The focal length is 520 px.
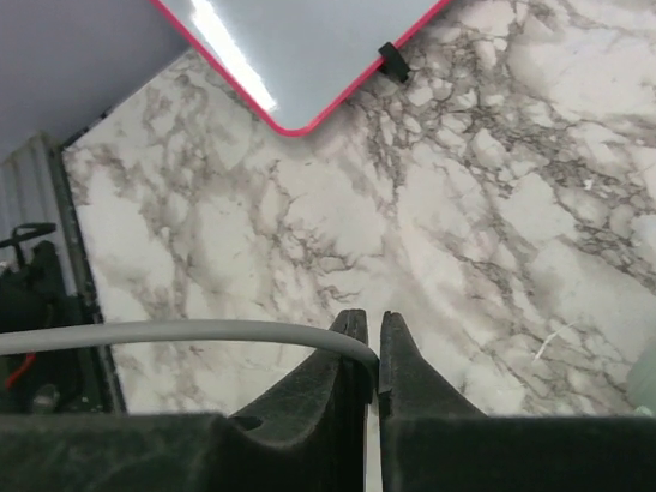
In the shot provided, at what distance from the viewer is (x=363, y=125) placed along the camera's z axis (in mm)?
472

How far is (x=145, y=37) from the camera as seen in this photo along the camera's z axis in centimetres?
68.5

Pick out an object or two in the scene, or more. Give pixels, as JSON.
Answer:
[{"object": "grey cable", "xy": [122, 335]}]

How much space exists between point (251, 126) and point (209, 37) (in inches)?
4.20

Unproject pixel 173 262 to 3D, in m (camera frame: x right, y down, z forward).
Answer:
(-0.142, 0.015, 0.508)

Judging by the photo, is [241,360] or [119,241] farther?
[119,241]

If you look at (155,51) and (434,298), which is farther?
(155,51)

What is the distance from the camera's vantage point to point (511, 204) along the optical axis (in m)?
0.371

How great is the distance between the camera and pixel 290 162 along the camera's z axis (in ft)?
1.620

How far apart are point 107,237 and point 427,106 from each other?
0.355 metres

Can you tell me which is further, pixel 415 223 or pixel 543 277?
pixel 415 223

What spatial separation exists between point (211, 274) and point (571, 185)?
310 millimetres

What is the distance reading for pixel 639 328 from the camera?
0.969 ft

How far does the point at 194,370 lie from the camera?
0.442m

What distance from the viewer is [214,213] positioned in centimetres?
51.2

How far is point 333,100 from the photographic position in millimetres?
466

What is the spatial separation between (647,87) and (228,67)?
336mm

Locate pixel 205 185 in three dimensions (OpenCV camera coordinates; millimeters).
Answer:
(-119, -60, 535)
